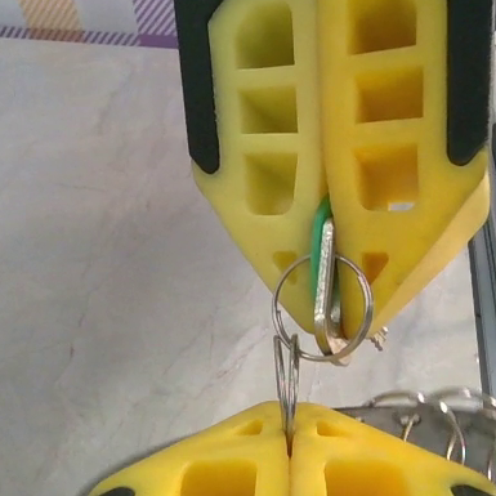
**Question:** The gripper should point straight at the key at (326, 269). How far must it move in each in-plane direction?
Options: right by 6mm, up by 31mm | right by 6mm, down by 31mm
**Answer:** right by 6mm, up by 31mm

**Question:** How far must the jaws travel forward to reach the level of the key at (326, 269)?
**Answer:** 6mm

